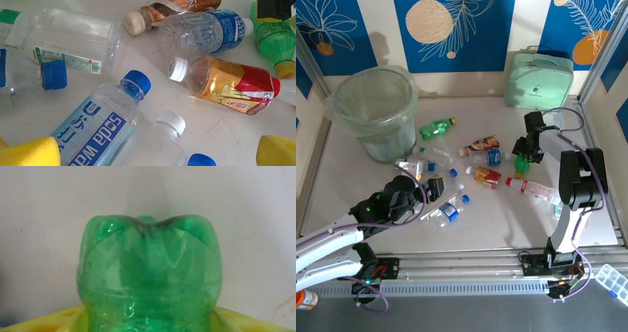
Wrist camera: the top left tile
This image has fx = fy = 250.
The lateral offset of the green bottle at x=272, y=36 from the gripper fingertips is 19cm to the right.
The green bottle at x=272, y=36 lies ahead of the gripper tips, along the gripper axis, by 31cm.
